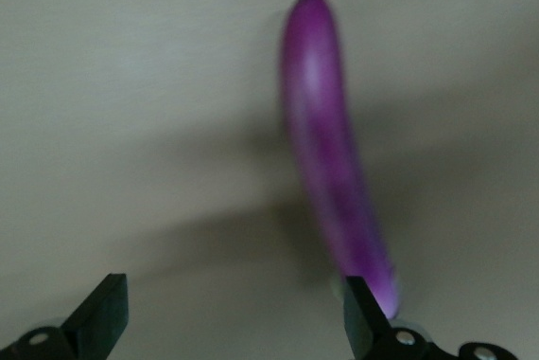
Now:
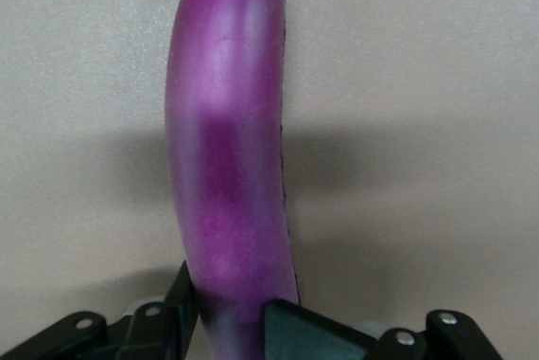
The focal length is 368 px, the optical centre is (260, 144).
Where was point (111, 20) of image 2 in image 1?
[223, 59]
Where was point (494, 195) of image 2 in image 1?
[468, 129]
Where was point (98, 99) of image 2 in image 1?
[221, 108]
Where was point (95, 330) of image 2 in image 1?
on the gripper
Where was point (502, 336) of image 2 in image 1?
[487, 218]
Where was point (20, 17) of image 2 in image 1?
[171, 67]
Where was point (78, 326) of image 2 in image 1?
on the gripper
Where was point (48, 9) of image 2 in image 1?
[186, 59]
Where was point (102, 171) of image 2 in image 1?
[228, 150]
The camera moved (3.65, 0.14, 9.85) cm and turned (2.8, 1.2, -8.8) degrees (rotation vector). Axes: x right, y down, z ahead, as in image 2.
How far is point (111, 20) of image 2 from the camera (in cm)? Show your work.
Same point in image 1: (223, 59)
Lens distortion: small
Without the rotation = (223, 59) rotated by (-2.8, -1.2, 8.8) degrees = (228, 72)
Disparity in x = 228 - 111 = 117 px
Pixels from centre = 228 - 260 = -32 px
Depth = (focal length * move right - pixels from centre * move ahead) / disparity = (368 * 3.65 - (-32) * 9.85) / 117 = (1343.2 - (-315.2)) / 117 = 1658.4 / 117 = 14.2 cm
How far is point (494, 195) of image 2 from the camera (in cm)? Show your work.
Same point in image 1: (468, 129)
Lens distortion: small
Without the rotation = (468, 129) rotated by (-2.8, -1.2, 8.8) degrees = (457, 178)
Disparity in x = 457 - 494 = -37 px
Pixels from centre = 457 - 260 = 197 px
Depth = (focal length * move right - pixels from centre * move ahead) / disparity = (368 * 3.65 - 197 * 9.85) / (-37) = (1343.2 - 1940.45) / (-37) = -597.25 / (-37) = 16.1 cm
